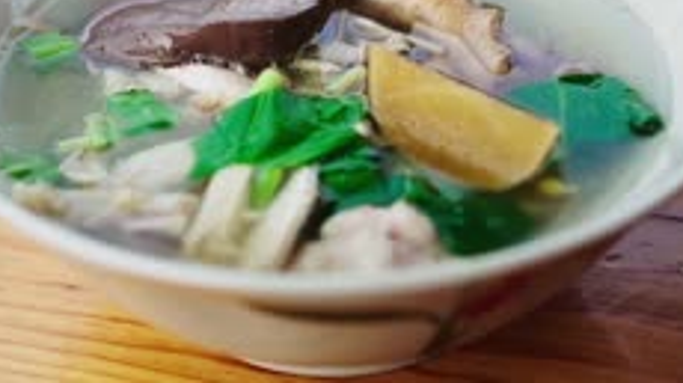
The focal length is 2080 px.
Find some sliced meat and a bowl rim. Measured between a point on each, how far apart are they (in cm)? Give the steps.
Sliced meat: at (215, 22), depth ≈ 52.4 cm
Bowl rim: at (331, 280), depth ≈ 41.9 cm
Offset across the image ≈ 5.6 cm
Depth offset = 52.4 - 41.9 = 10.5 cm
Straight-line distance = √(offset across the image² + depth offset²) = √(5.6² + 10.5²) = 11.9 cm
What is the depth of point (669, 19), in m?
0.51
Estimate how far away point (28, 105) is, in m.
0.52
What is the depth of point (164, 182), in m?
0.48
